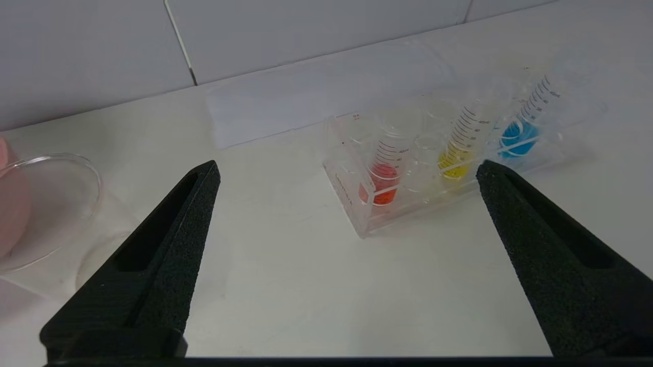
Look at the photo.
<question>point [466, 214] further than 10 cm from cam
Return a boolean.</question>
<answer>true</answer>
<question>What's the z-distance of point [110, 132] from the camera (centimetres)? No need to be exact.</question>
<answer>Around 36 cm.</answer>
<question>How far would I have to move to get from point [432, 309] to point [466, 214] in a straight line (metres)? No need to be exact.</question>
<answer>Approximately 0.10 m.</answer>
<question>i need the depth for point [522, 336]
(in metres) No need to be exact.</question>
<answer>The depth is 0.25 m.</answer>
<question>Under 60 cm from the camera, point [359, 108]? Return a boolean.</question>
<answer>true</answer>
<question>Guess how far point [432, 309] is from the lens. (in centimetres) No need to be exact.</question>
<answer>It's about 26 cm away.</answer>
